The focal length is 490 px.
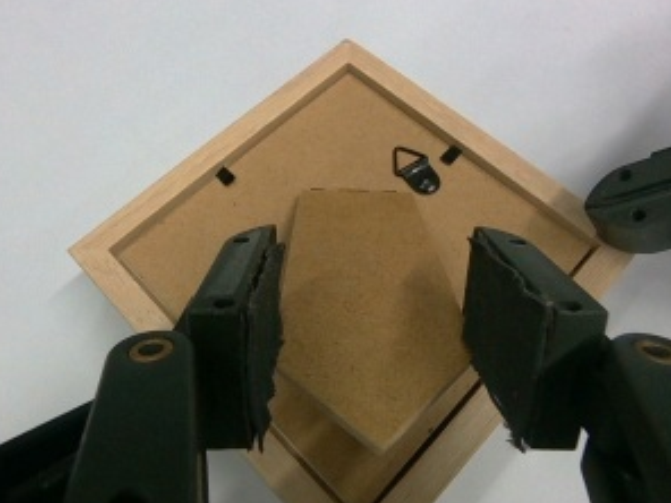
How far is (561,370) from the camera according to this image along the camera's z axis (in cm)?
7.2

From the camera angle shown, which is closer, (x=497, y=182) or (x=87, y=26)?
(x=497, y=182)

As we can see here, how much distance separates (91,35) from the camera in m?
0.22

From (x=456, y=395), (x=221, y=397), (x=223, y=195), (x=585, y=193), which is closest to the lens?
(x=221, y=397)

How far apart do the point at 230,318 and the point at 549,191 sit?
4.69 inches

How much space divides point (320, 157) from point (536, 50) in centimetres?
12.3

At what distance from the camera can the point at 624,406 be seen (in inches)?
2.40

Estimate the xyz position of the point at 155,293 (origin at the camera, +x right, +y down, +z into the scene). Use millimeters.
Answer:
(-53, 12, 143)

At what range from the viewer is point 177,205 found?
0.15 metres

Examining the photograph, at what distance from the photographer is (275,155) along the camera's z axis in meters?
0.16

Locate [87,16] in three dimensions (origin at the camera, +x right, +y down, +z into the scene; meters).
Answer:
(-0.118, -0.112, 0.229)

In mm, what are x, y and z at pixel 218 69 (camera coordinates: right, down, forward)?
(-52, -80, 215)

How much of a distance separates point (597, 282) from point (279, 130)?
109 mm

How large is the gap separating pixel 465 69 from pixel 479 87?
0.45 inches

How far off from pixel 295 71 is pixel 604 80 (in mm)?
132

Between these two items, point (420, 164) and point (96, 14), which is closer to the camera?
point (420, 164)

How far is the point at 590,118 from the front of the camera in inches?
7.95

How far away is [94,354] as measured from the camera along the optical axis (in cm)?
16.2

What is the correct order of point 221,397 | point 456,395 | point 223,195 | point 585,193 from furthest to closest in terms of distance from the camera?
point 585,193 > point 223,195 > point 456,395 > point 221,397

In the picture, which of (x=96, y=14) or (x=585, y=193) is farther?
(x=96, y=14)

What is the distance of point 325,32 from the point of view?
223 millimetres

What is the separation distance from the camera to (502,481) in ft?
0.48

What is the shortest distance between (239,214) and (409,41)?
12.3 centimetres
